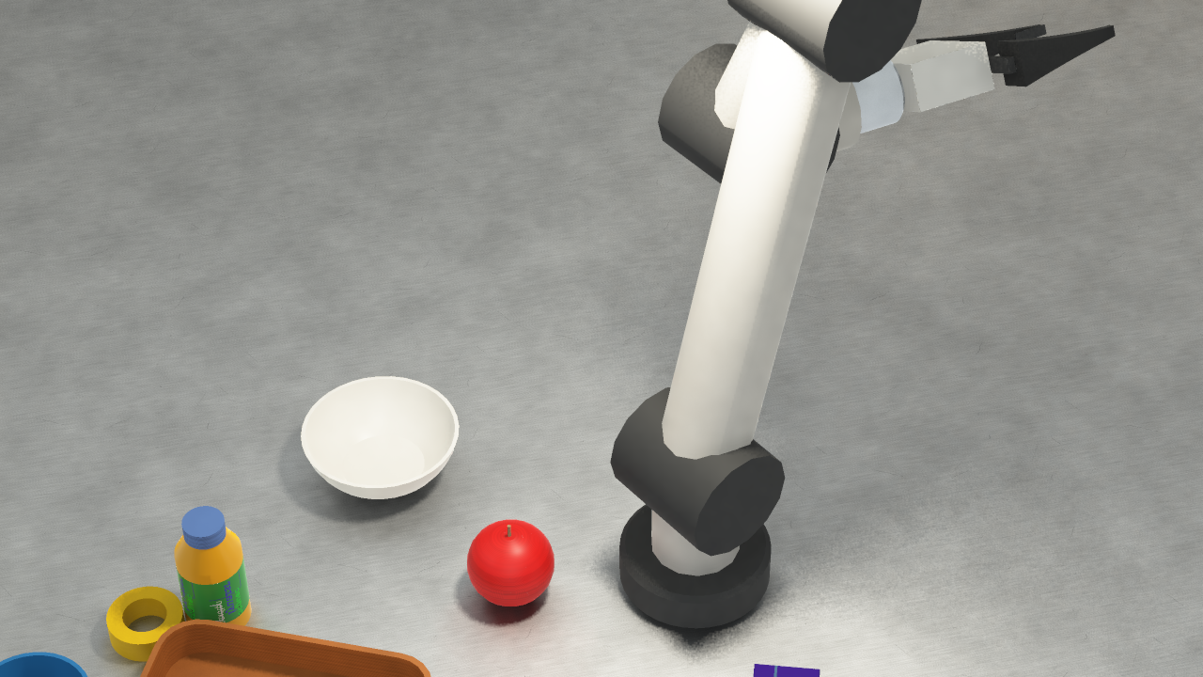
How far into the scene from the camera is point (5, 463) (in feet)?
6.456

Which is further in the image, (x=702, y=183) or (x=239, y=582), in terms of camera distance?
(x=702, y=183)

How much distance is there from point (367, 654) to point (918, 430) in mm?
485

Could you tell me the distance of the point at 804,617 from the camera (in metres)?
1.847

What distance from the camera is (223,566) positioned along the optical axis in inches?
70.56

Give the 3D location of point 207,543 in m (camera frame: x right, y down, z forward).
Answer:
(-0.277, 0.144, 1.781)

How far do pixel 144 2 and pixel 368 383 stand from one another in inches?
24.40

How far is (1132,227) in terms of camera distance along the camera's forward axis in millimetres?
2163

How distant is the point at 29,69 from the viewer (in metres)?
2.338

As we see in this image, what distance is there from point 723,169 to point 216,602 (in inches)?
18.89

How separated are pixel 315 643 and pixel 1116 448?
0.643m

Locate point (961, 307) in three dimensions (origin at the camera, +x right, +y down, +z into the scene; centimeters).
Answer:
(29.7, -2.5, 209.0)

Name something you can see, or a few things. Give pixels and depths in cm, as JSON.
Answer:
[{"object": "bowl", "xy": [380, 436], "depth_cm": 197.9}]

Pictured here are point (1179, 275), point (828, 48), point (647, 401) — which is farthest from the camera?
point (1179, 275)

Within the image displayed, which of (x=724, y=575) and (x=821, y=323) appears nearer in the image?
(x=724, y=575)

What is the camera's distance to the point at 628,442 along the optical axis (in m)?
1.791

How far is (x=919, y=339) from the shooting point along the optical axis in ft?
6.765

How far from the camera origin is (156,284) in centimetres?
211.9
